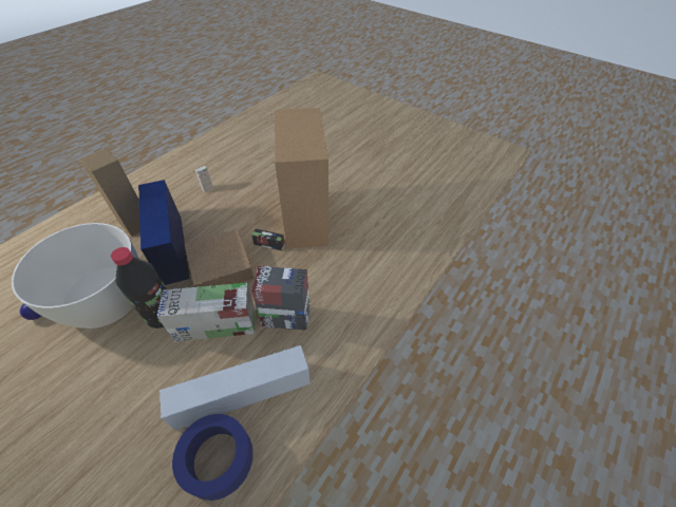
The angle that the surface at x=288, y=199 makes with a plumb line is 0°.
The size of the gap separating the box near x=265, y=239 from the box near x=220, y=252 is 2.6 centimetres.
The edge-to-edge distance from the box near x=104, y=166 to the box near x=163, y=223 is 1.3 centimetres.
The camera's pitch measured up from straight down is 40°.
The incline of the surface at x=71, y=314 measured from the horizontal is 86°.
